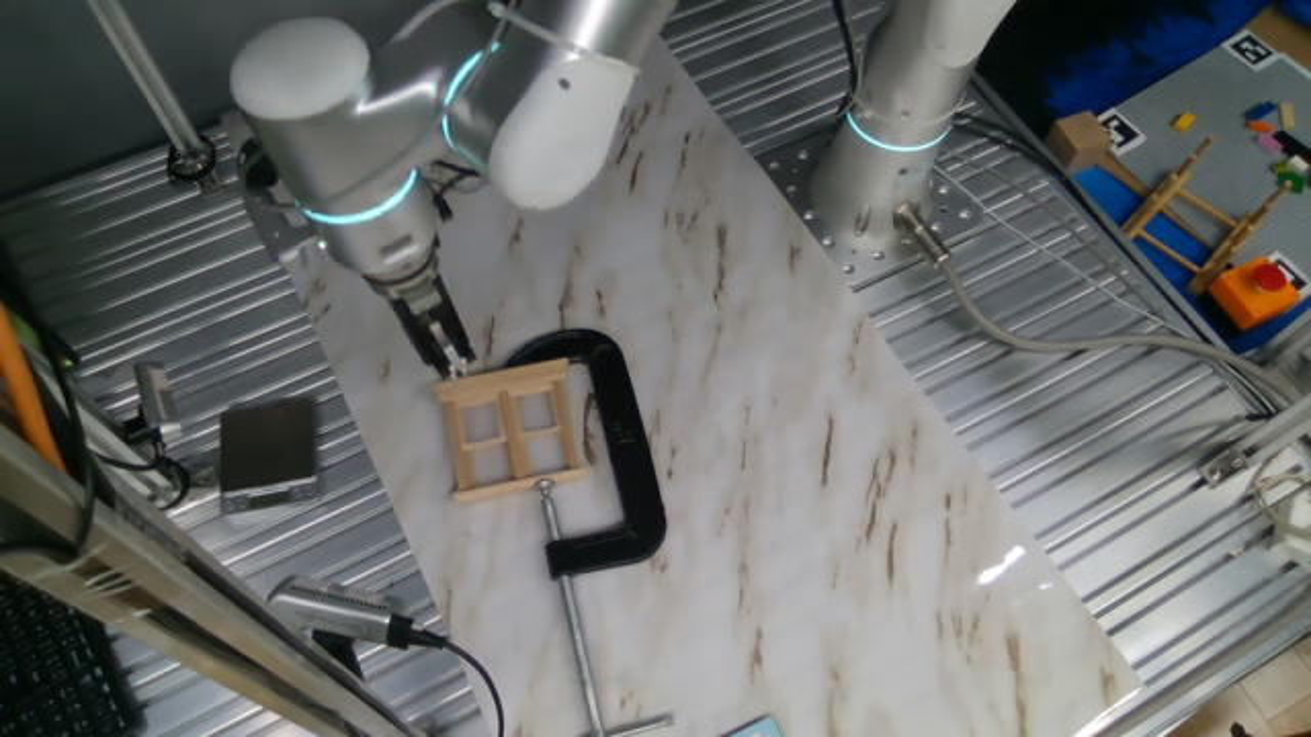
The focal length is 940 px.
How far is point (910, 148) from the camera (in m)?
1.07
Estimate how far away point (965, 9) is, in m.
0.89
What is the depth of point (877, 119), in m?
1.05
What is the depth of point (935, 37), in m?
0.93
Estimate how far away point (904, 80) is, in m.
0.99
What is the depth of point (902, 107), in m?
1.02
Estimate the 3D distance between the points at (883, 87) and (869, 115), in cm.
4.7
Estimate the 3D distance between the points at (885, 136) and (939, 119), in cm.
5.9
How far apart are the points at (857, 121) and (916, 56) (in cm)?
13.1
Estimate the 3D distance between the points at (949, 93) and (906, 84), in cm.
5.2
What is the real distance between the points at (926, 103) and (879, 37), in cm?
8.7
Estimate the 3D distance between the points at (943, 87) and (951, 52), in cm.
5.3
